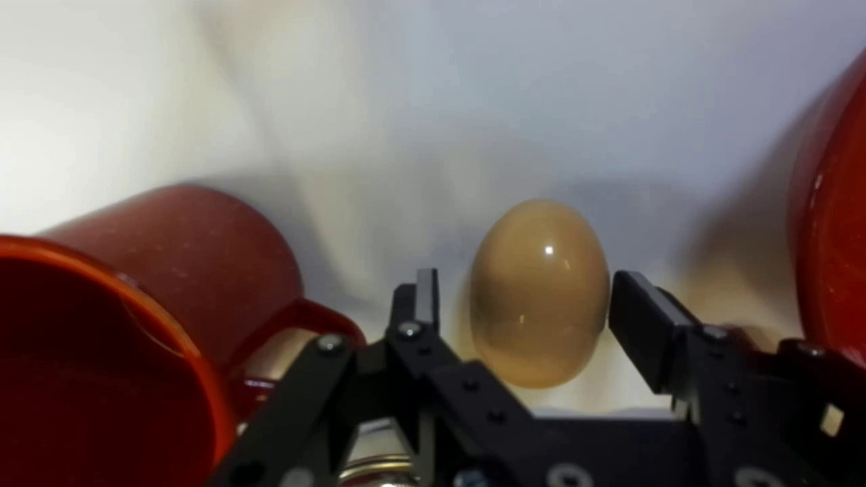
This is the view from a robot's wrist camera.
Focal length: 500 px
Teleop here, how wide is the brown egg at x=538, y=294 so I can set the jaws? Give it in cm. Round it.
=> For the brown egg at x=538, y=294, the width is 5 centimeters.
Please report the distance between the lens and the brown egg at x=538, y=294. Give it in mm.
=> The brown egg at x=538, y=294 has a depth from the camera of 155 millimeters.
